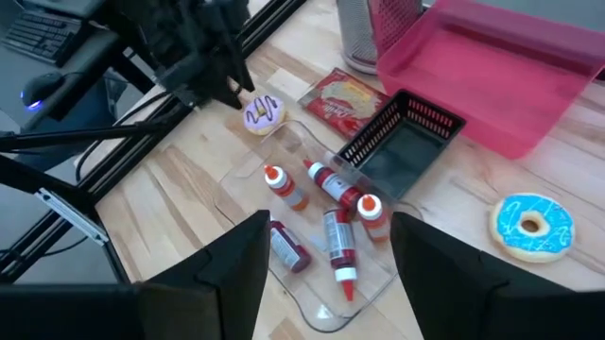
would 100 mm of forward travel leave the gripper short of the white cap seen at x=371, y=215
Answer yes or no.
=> Yes.
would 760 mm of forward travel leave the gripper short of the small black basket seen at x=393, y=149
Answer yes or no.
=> No.
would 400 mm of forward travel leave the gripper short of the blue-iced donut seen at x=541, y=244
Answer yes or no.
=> No.
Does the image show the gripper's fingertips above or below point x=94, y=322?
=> Above.
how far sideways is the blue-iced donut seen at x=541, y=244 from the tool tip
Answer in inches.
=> Right by 10.1 in.
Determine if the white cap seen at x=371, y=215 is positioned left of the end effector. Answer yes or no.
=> No.
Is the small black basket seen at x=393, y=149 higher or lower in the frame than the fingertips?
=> Higher.
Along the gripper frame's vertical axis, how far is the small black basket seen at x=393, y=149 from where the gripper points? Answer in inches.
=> Down by 3.2 in.
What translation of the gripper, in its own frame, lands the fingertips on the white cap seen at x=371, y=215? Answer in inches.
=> Right by 2.7 in, then down by 4.5 in, then forward by 8.5 in.
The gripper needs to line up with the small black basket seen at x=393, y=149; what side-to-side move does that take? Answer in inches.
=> Right by 5.2 in.
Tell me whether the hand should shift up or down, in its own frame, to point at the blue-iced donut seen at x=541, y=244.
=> Down.
